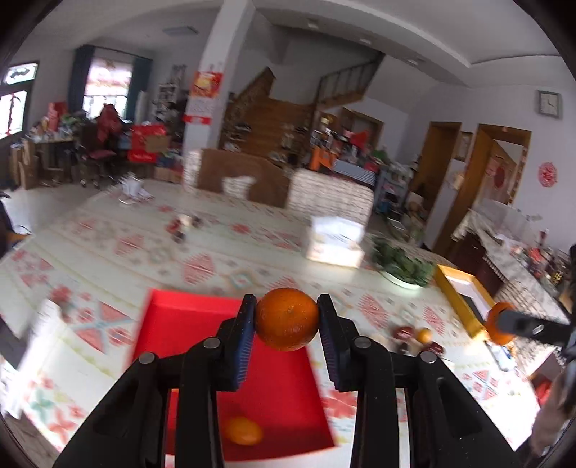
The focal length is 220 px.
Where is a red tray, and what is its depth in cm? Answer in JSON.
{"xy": [187, 320], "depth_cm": 30.2}
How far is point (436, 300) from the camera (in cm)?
52.1
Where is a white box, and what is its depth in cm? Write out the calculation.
Pixel: (333, 239)
Edges: (332, 264), (340, 217)
Size in the image = √((340 - 332)² + (264 - 217)²) = 48 px
Actual size ≈ 12.0 cm
Depth = focal length · actual size / size in the image = 220 · 12.0 / 48 = 55.0 cm
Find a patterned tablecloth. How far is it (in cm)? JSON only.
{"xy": [202, 266], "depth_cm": 42.5}
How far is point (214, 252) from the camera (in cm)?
47.7
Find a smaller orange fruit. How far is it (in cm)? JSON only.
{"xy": [243, 430], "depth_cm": 16.2}
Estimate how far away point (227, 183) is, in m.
0.958
